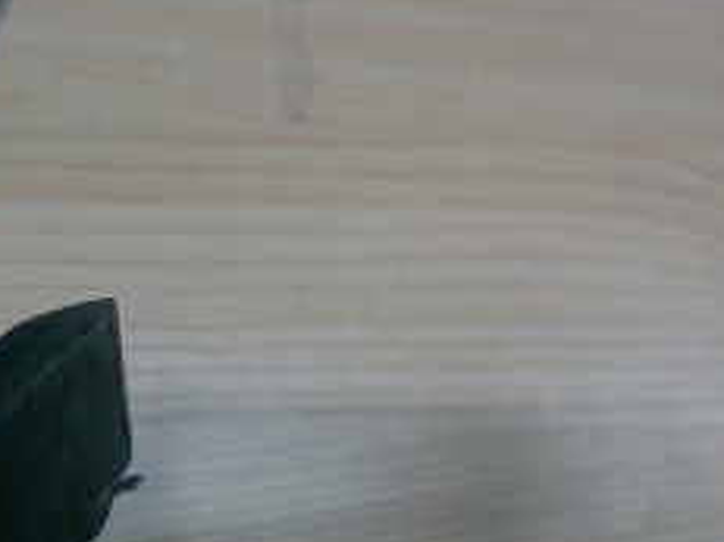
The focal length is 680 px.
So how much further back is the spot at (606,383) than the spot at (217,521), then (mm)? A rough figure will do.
approximately 28 millimetres
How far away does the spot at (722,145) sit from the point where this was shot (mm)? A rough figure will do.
approximately 204 millimetres
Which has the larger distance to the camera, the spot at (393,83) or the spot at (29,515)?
the spot at (393,83)
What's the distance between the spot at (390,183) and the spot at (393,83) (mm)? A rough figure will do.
approximately 44 millimetres
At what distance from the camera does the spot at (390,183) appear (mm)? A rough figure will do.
approximately 175 millimetres
